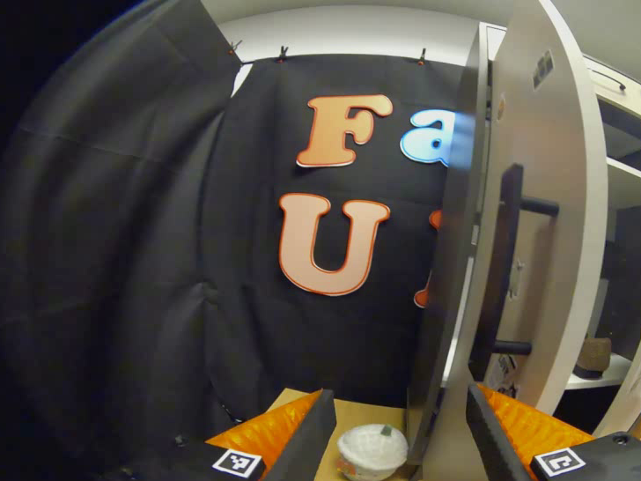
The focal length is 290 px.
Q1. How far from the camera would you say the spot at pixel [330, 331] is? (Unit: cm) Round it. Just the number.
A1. 81

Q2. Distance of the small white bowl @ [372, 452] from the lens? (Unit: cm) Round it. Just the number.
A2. 40

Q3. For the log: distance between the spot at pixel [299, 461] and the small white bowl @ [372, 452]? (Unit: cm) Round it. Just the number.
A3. 51

